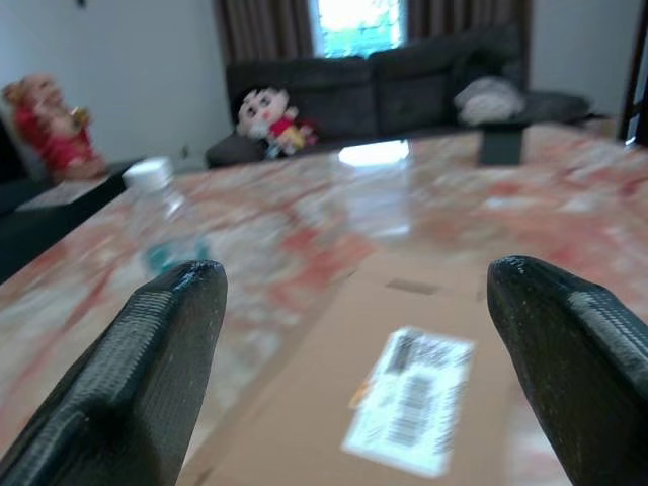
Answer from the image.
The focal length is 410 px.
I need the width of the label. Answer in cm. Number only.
5.5
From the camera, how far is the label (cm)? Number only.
23.9
